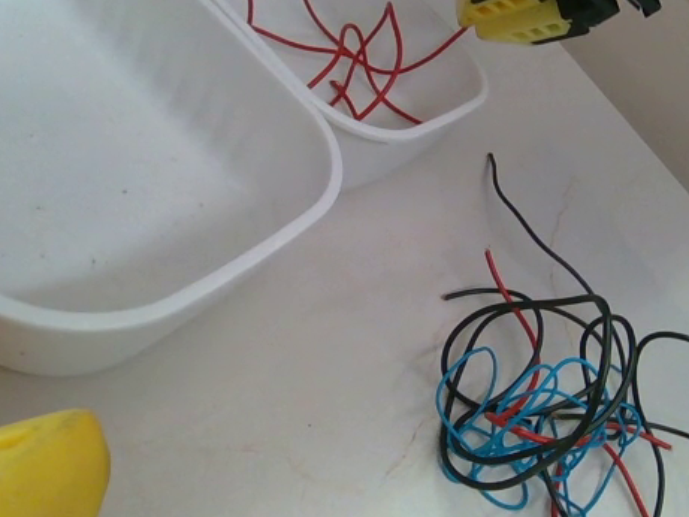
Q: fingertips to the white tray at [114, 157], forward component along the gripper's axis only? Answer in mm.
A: Approximately 194 mm.
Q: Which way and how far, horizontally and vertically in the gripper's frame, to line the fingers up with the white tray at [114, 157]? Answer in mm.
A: Left 134 mm; down 22 mm.
